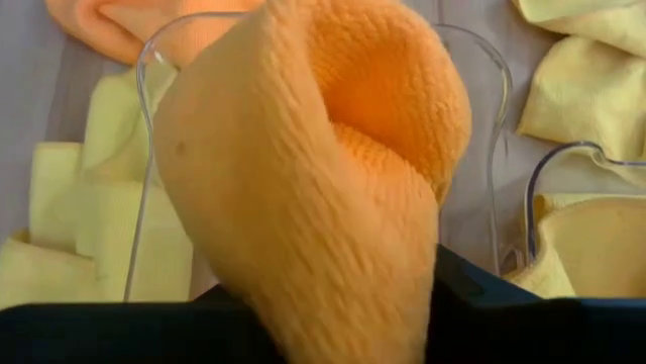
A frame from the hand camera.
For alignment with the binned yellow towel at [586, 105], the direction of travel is right.
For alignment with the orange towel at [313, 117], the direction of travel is left.
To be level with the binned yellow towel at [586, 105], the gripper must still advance 14.6cm.
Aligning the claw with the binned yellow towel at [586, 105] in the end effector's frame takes 18.2cm right and 2.3cm up.
